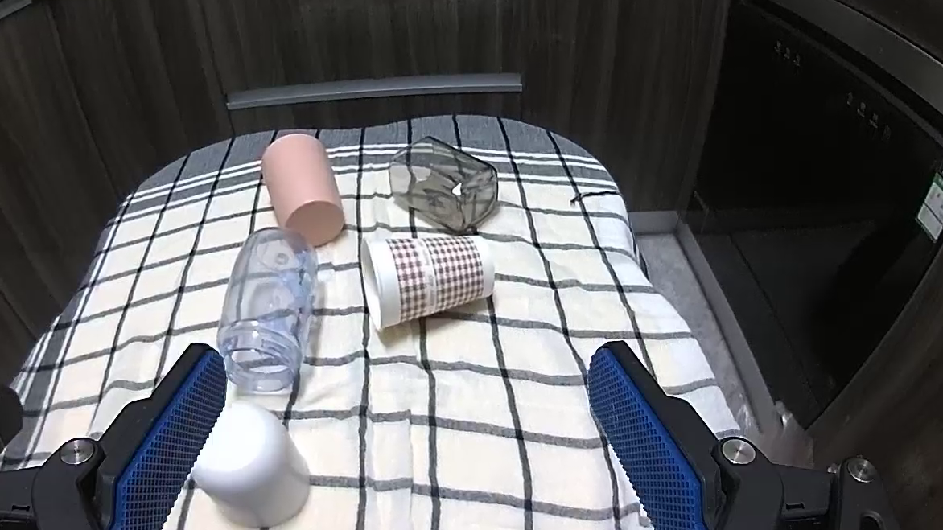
Before I do anything, I need to know how wide the pink cup near (298, 177) is. I need it in mm. Tell me briefly.

It's about 65 mm across.

Which object, the dark appliance near (803, 64) or the white cup near (249, 467), has more distance to the camera? Tell me briefly.

It would be the dark appliance.

From where this photo was taken, how far away is the pink cup near (298, 177)? I need it in mm. Tell me briefly.

Looks like 467 mm.

